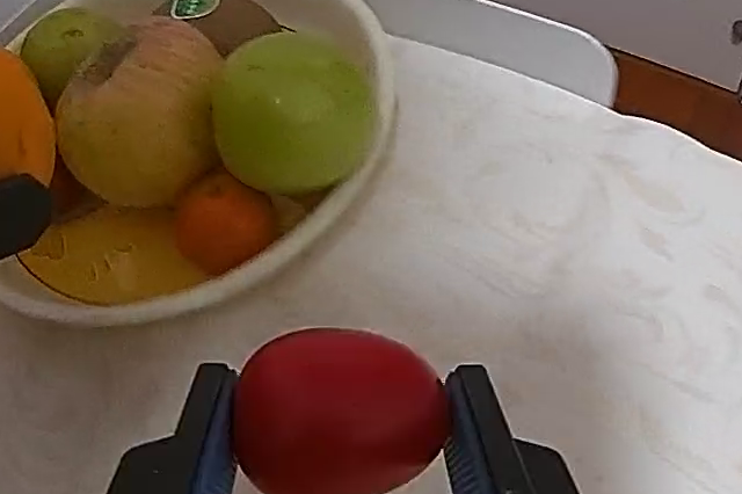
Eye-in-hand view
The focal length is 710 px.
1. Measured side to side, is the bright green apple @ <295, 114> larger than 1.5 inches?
yes
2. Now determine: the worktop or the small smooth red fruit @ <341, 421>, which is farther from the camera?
worktop
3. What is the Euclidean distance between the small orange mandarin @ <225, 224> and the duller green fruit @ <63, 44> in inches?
4.7
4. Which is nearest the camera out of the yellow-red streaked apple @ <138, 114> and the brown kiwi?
yellow-red streaked apple
